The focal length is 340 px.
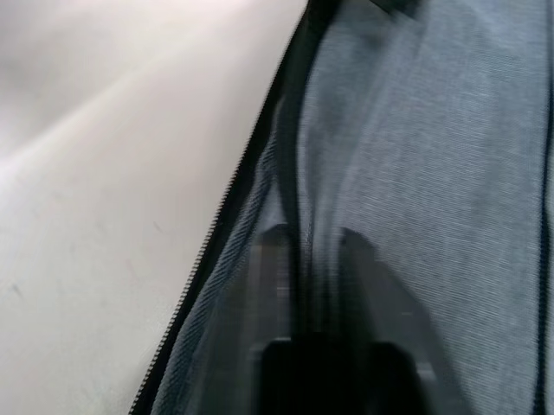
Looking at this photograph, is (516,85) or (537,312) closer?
(537,312)

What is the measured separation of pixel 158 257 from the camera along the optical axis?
0.120 m

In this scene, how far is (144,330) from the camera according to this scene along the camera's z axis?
0.109m

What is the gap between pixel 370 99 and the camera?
0.120 metres

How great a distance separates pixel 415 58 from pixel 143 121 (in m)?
0.113

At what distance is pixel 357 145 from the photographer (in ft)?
0.361

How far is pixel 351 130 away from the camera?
11.3 centimetres

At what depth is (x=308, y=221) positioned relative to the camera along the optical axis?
0.092 meters

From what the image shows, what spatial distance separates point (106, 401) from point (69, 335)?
24 mm

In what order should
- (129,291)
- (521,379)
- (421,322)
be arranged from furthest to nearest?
1. (129,291)
2. (521,379)
3. (421,322)

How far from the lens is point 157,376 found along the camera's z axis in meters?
0.090

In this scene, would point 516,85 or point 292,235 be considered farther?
point 516,85

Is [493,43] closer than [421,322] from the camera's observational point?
No

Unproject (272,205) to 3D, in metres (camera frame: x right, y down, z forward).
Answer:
(-0.001, 0.000, 0.099)

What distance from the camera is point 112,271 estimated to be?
0.117 metres

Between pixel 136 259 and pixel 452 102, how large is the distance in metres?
0.127

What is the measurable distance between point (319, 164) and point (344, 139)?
1.5 centimetres

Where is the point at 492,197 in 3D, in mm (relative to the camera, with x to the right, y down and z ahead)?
(72, -3, 110)

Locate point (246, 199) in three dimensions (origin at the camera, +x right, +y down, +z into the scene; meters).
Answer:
(-0.008, -0.002, 0.102)

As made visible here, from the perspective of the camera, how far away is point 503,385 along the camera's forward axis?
8.7 cm

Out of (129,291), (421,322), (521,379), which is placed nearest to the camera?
(421,322)

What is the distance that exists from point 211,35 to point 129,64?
4.1 cm

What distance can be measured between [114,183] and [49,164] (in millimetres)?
28
